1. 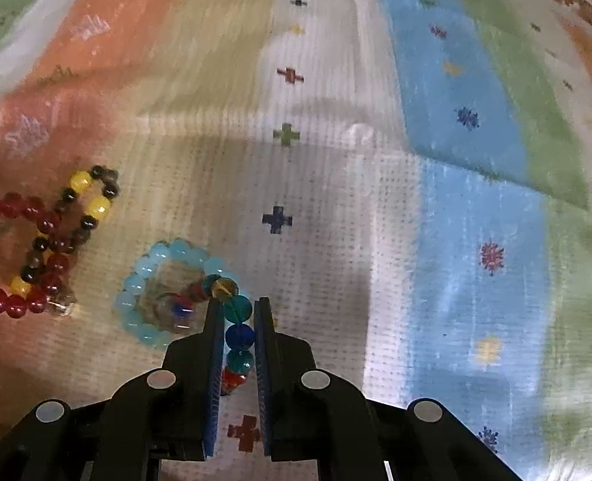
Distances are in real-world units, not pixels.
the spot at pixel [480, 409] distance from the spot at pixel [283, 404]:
163mm
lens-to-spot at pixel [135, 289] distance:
178mm
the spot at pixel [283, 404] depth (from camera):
77mm
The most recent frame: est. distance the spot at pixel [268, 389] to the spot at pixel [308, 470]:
107mm
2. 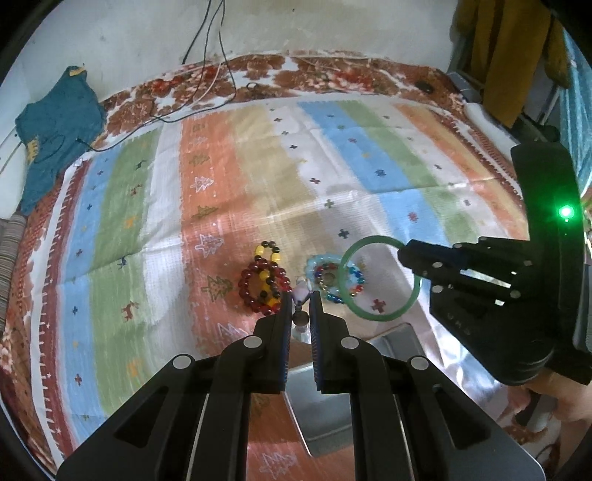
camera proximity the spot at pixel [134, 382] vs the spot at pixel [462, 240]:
the spot at pixel [134, 382]
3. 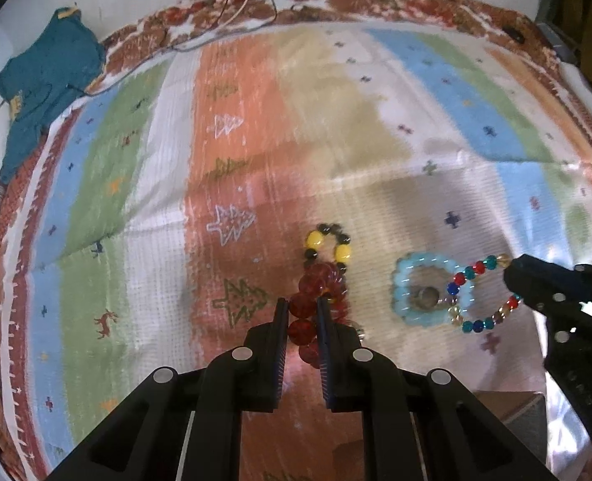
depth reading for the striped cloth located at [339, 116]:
256mm
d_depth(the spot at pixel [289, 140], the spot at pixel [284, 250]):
45mm
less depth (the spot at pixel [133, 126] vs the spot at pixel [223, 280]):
the spot at pixel [223, 280]
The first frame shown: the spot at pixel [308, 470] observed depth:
153mm
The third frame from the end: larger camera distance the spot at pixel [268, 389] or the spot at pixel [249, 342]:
the spot at pixel [249, 342]
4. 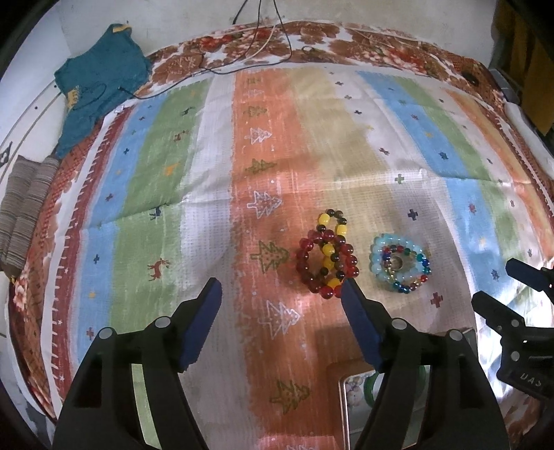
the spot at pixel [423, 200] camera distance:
250mm
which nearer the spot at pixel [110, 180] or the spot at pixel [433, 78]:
the spot at pixel [110, 180]
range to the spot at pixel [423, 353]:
58mm
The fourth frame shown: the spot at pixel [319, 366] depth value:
177mm
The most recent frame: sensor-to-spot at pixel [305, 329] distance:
195mm
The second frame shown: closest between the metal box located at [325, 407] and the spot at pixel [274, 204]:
the metal box located at [325, 407]
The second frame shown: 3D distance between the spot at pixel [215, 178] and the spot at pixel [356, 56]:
887mm
